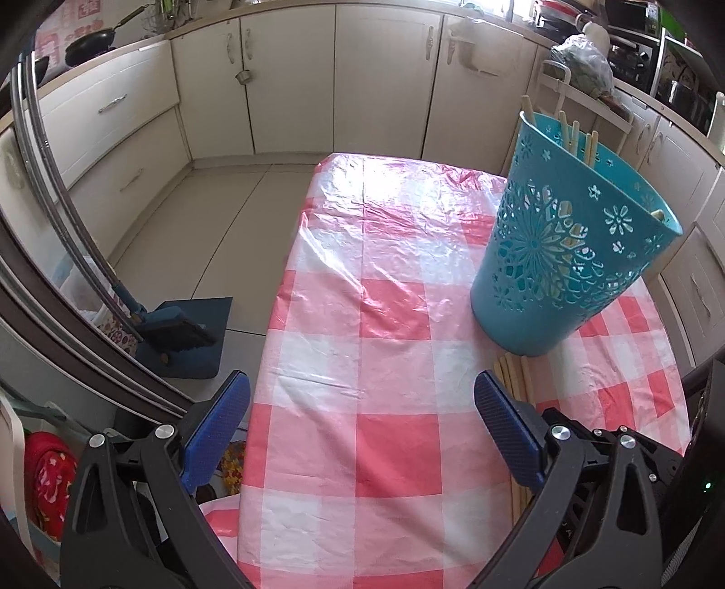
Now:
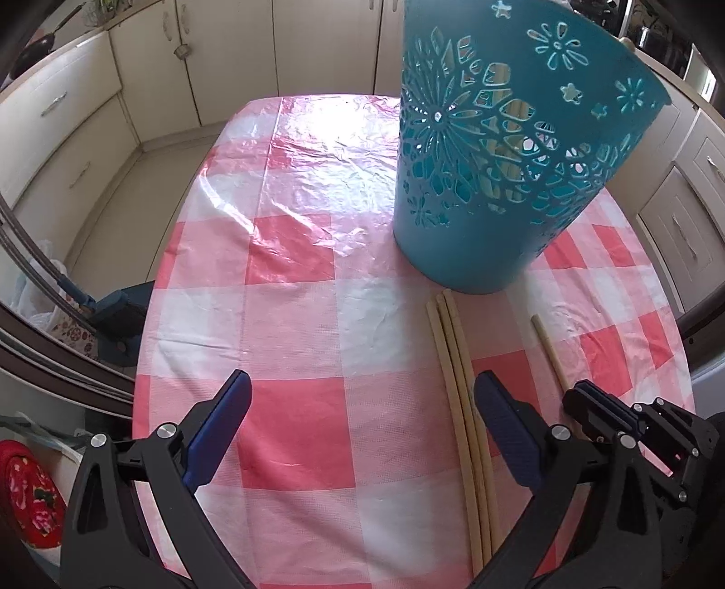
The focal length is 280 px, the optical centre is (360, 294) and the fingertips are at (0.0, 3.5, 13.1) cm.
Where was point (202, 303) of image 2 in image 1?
[321, 348]
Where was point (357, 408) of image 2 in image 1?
[446, 437]
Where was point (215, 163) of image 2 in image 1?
[314, 216]
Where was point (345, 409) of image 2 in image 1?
[438, 437]
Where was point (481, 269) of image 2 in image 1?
[536, 340]
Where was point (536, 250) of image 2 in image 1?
[575, 329]
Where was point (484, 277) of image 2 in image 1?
[536, 346]
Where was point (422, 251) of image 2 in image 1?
[495, 323]
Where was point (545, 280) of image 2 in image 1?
[576, 346]
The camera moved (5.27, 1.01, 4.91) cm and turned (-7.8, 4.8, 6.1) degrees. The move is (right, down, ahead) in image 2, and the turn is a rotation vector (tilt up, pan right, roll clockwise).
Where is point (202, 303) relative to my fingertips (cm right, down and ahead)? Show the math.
Match in image 1: (321, 348)
Lens distortion: too large to triangulate
Depth ~ 14.7 cm
Right of the camera ~ -9.4 cm
Down from the camera ~ 0.6 cm
From the fingertips = (right, down, depth) - fingertips = (-9.4, 0.6, 14.7) - (0.0, 3.5, 13.1) = (-9.4, -2.9, 1.6) cm
Between the fingers? no
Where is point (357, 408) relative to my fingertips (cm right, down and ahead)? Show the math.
Match in image 1: (446, 437)
Lens distortion: too large to triangulate
Depth ~ 12.8 cm
Right of the camera ~ -0.1 cm
Down from the camera ~ 5.6 cm
From the fingertips = (right, down, depth) - fingertips = (-0.1, 5.6, 12.8) - (0.0, 3.5, 13.1) = (-0.1, 2.1, -0.3) cm
Between the fingers? no
